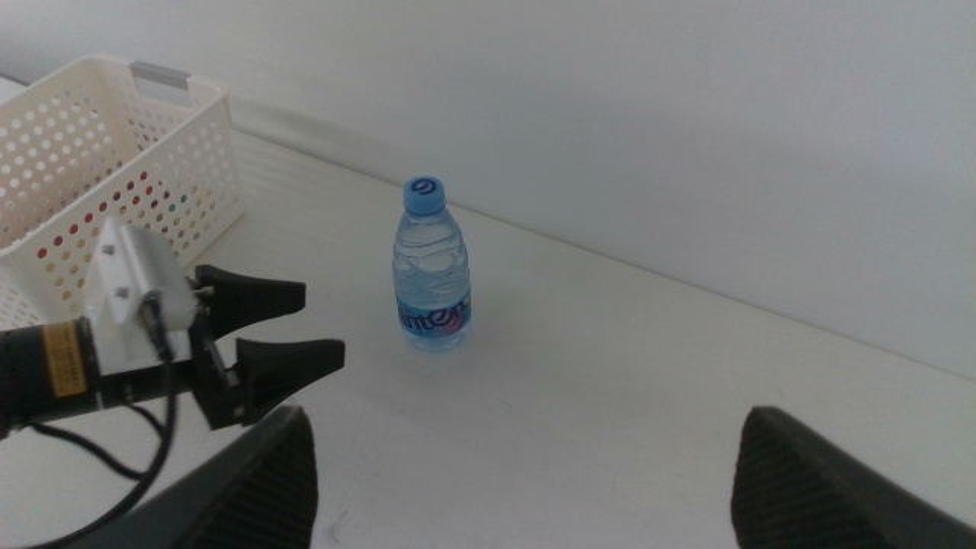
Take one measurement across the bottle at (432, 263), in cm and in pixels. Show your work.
Physical span ~ 6.1 cm
Edge pixels: (392, 266), (466, 261)
Span in pixels = sqrt((466 - 392)**2 + (266 - 261)**2) = 74 px
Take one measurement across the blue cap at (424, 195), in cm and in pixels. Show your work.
Physical span ~ 3.0 cm
Edge pixels: (404, 195), (444, 195)
Span in pixels = 444 - 404 = 40 px
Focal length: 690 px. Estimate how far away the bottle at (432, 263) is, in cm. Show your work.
Depth = focal length * physical span / span in pixels = 690 * 6.1 / 74 = 56.9 cm
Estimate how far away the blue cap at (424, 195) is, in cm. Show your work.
Depth = focal length * physical span / span in pixels = 690 * 3.0 / 40 = 51.8 cm
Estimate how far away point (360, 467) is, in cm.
53.7
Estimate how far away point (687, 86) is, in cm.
56.3
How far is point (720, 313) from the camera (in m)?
0.67
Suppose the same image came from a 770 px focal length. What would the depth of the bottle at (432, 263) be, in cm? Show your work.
Depth = focal length * physical span / span in pixels = 770 * 6.1 / 74 = 63.5 cm
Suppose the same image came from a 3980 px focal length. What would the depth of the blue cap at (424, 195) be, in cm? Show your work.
Depth = focal length * physical span / span in pixels = 3980 * 3.0 / 40 = 298.5 cm
